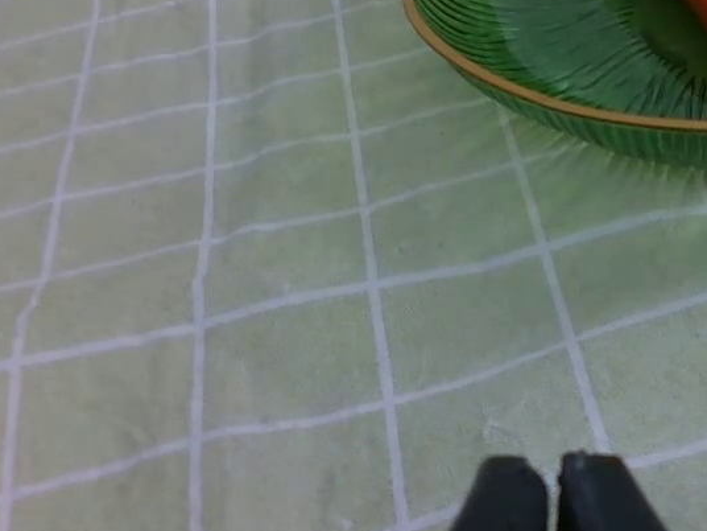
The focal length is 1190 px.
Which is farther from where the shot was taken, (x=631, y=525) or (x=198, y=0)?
(x=198, y=0)

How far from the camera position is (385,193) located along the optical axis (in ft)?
1.18

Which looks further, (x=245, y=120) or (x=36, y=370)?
(x=245, y=120)

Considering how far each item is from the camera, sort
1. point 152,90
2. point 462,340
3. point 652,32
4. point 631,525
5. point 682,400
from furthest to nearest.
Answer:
point 152,90, point 652,32, point 462,340, point 682,400, point 631,525

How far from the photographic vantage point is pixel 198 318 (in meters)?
0.34

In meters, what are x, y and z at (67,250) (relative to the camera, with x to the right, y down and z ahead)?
(-0.086, -0.005, 0.381)

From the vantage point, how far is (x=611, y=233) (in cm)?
31.8

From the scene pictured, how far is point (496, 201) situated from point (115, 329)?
0.11m

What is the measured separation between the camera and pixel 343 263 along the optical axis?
1.117 feet

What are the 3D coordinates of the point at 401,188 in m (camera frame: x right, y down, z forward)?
(0.014, -0.023, 0.359)

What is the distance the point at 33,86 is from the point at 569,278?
0.796 ft

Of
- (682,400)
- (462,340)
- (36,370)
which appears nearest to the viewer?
(682,400)

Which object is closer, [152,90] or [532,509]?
[532,509]

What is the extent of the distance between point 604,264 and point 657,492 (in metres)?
0.07

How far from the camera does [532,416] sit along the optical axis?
0.28 metres

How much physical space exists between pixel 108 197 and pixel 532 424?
17.8 cm

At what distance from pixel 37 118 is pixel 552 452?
0.25 metres

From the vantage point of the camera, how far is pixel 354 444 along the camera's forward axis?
0.29 metres

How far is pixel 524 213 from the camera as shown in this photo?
1.096ft

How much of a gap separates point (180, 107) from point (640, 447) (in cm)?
22.5

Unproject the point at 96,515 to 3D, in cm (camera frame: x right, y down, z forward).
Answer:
(-6.0, 6.0, 29.8)

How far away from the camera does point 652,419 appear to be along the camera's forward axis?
0.27m

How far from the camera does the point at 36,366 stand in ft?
1.13
